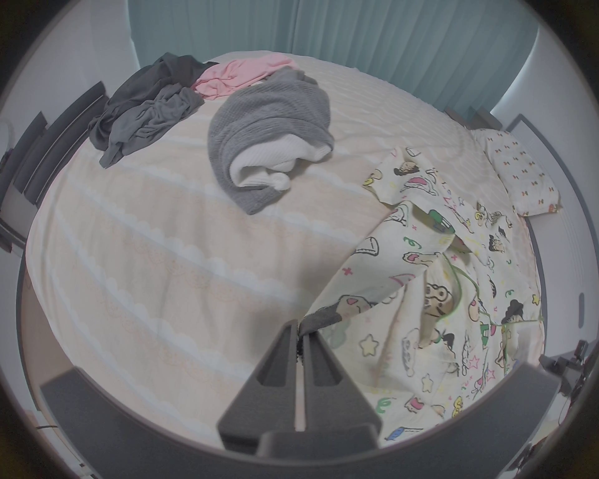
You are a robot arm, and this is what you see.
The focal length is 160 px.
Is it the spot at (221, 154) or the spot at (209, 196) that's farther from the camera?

The spot at (209, 196)

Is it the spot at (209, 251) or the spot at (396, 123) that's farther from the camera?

The spot at (396, 123)

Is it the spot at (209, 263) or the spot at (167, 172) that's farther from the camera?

The spot at (167, 172)

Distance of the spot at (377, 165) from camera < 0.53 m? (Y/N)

Y

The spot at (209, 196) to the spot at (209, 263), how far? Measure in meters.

0.080 m

